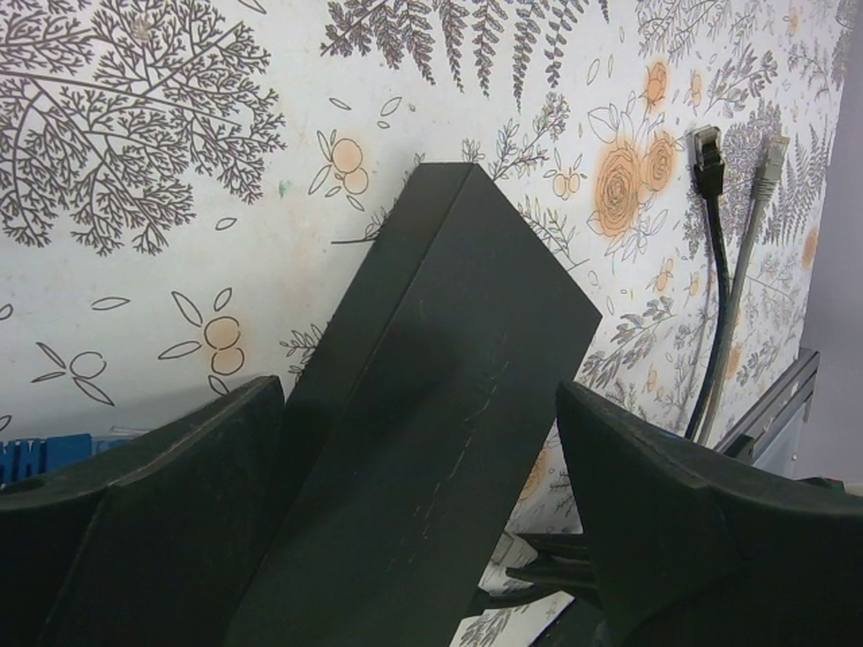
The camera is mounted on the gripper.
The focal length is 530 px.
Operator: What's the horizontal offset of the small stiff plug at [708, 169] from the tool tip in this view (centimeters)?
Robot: right by 16.1
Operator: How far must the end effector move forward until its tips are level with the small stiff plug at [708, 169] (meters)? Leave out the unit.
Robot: 0.176
